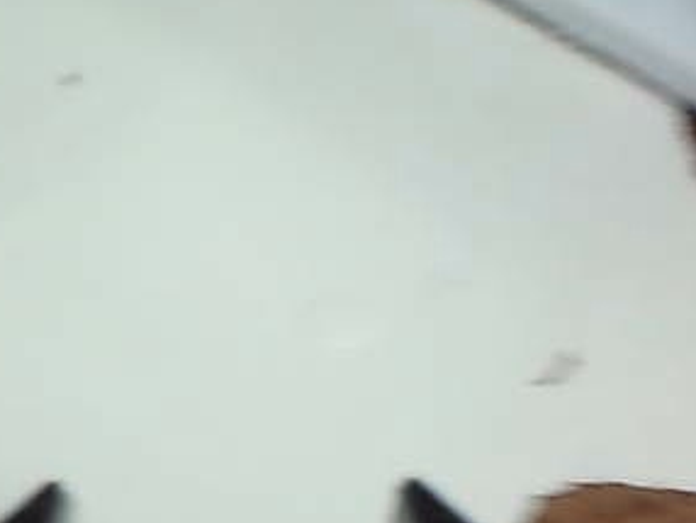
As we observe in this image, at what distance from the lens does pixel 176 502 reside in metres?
0.268

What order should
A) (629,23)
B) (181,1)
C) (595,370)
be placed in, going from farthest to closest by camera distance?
(629,23) → (181,1) → (595,370)

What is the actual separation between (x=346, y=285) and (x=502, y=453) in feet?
0.209

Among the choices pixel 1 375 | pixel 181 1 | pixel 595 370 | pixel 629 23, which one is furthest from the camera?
pixel 629 23

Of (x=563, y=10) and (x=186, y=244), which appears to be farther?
(x=563, y=10)

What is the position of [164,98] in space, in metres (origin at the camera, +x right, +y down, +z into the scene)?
(-0.059, -0.053, 0.352)

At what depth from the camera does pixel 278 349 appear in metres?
0.305

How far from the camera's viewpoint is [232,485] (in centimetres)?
27.5

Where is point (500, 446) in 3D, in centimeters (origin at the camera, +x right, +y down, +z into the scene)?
(4.0, 5.0, 30.9)

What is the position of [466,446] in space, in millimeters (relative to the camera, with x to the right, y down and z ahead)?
(31, 49, 305)

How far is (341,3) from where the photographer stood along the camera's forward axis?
0.412 m

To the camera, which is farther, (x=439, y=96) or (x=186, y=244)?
(x=439, y=96)

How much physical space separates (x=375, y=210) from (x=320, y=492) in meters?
0.102

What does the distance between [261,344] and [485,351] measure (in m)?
0.067

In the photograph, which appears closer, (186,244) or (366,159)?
(186,244)

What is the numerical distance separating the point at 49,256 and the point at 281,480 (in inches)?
3.49

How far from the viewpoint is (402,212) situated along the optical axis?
35.3cm

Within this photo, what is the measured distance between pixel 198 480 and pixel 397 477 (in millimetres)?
53

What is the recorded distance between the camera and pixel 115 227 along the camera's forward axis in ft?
1.031

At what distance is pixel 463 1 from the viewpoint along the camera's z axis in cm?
43.5

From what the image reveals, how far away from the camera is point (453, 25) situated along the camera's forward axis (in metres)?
0.423

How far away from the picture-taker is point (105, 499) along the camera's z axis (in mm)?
262

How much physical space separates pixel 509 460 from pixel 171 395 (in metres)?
0.093
